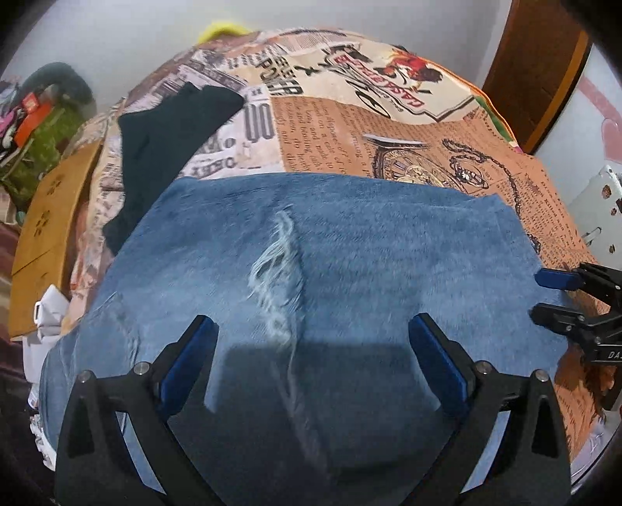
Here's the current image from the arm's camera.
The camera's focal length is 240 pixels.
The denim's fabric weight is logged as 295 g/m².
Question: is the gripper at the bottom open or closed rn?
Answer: It's open, with a wide gap between the two fingers.

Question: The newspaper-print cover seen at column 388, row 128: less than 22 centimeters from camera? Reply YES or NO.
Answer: NO

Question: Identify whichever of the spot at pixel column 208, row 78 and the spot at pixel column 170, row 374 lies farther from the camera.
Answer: the spot at pixel column 208, row 78

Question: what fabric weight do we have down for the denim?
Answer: 295 g/m²

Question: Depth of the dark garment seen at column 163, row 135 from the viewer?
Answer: 29.9 centimeters

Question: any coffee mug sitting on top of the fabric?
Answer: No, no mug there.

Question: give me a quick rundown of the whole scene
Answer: A piece of blue denim with a frayed rip is spread over a newspaper-print cover, with a small dark cloth lying next to it. Black gripper fingers with blue pads reach in from the bottom, and another black and blue gripper shows at the right edge. There's a yellowish-brown object and some clutter on the left, plus a brown wooden panel at the back right.

